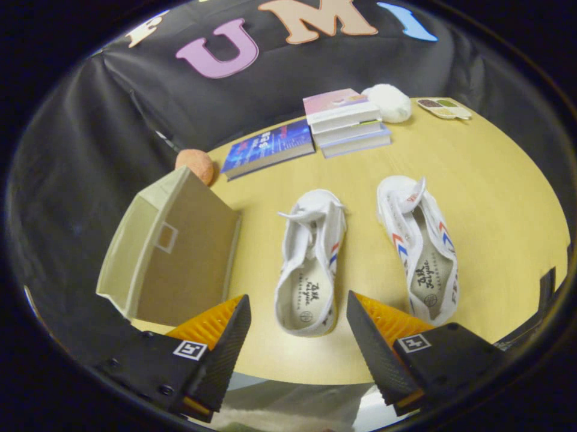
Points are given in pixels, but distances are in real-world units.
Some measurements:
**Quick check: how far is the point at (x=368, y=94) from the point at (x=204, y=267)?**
Around 0.577m.

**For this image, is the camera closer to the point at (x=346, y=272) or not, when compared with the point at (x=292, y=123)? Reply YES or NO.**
YES.

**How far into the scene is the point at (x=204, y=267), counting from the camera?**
Around 0.282m.

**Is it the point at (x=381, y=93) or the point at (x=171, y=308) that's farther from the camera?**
The point at (x=381, y=93).

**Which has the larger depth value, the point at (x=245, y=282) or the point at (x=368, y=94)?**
The point at (x=368, y=94).

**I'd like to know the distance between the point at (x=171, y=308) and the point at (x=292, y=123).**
Around 0.602m.

